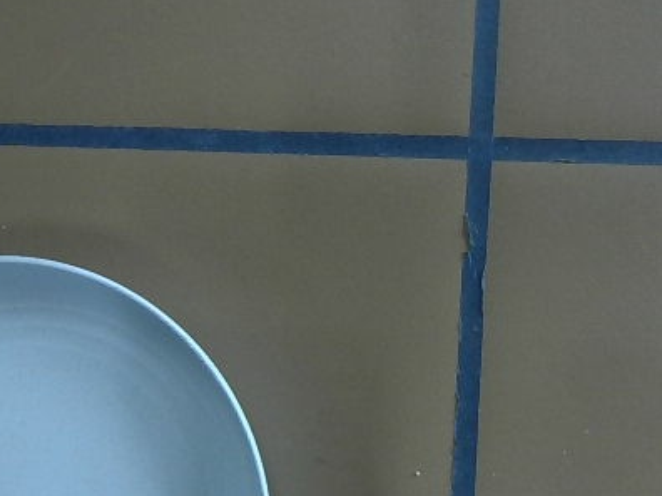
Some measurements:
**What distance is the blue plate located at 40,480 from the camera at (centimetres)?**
35.7 centimetres.

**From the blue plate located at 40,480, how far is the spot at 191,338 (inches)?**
3.7 inches.

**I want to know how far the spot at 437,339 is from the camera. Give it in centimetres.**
33.5 centimetres.

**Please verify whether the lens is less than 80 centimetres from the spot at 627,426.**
Yes.

